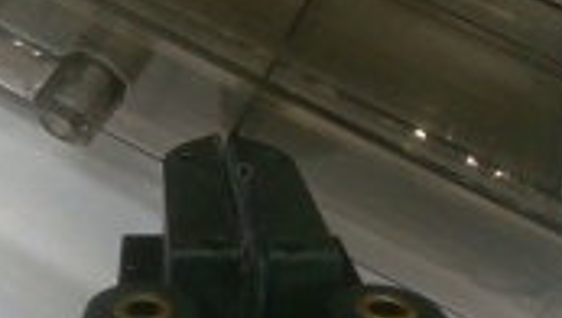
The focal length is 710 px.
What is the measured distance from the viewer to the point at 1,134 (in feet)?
0.506

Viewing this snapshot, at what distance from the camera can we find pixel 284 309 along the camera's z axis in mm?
75

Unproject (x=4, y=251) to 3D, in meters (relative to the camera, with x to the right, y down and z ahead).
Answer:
(-0.058, 0.020, 0.141)

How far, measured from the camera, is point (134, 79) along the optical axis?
9.2 cm

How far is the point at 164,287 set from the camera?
73mm

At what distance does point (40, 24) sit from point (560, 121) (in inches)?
5.21

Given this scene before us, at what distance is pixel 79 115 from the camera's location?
91mm

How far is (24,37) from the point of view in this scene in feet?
0.305

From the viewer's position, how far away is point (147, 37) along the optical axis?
0.286ft

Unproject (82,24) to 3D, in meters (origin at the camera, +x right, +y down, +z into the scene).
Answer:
(-0.026, -0.018, 0.089)

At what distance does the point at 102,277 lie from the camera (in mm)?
144

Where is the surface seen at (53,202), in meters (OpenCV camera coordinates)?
(-0.050, 0.010, 0.150)

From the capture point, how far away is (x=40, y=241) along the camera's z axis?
0.145m

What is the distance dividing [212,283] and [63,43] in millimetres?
40
